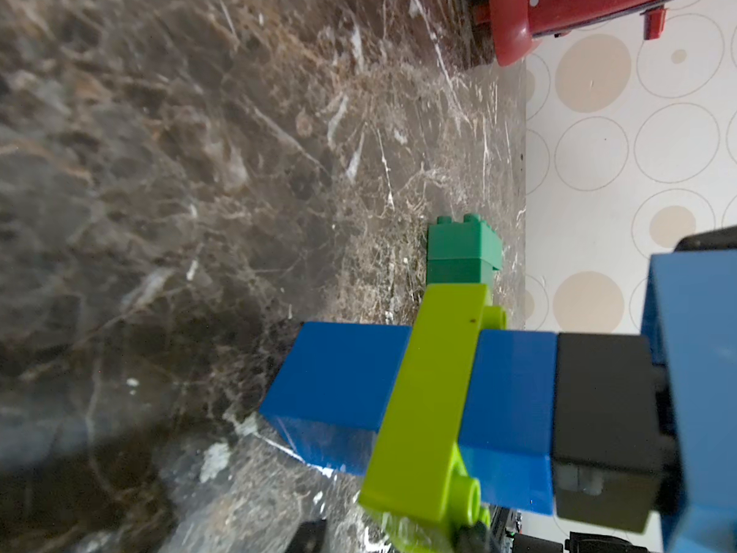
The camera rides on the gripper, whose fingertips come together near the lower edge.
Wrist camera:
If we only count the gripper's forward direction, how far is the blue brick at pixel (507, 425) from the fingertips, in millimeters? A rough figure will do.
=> The approach-axis offset between the TCP and the blue brick at pixel (507, 425) is 7 millimeters.
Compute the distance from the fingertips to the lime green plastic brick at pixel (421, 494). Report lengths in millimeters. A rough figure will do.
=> The separation between the fingertips and the lime green plastic brick at pixel (421, 494) measures 18 millimeters.
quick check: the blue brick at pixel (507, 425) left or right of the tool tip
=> With respect to the fingers, the blue brick at pixel (507, 425) is located on the right.
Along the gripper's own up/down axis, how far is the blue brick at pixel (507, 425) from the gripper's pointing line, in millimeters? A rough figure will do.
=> In the gripper's own frame, the blue brick at pixel (507, 425)'s up/down displacement from the approach line is 26 millimeters up.
